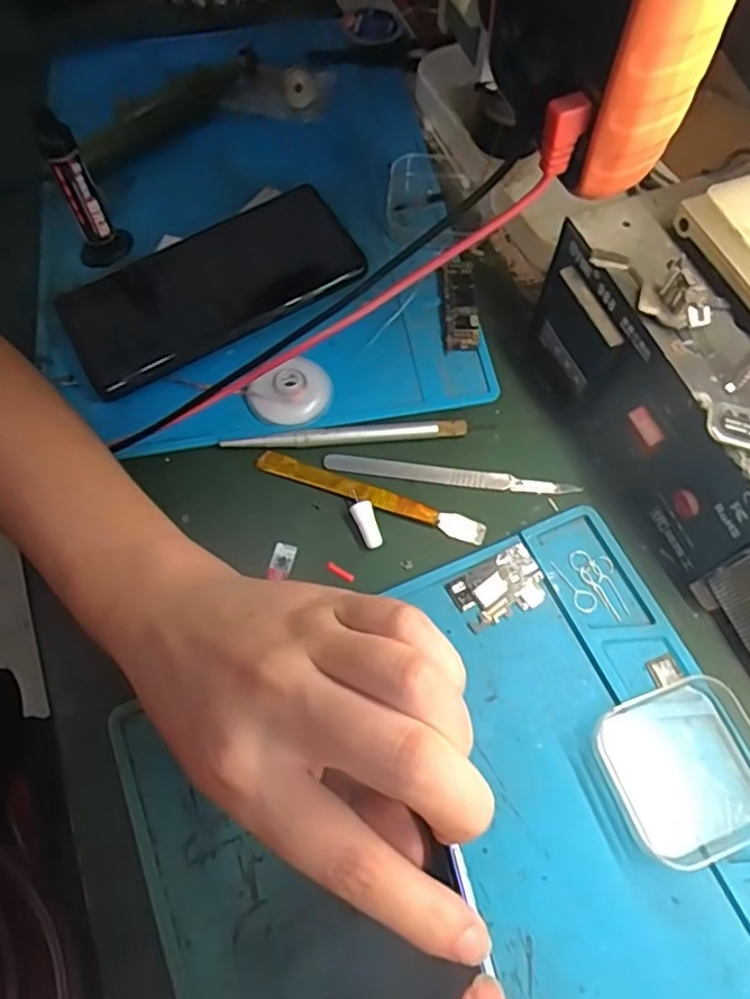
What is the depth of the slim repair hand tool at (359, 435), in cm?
34.3
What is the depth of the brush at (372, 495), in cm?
33.1
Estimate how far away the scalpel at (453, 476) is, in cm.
33.6
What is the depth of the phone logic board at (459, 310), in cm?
37.5
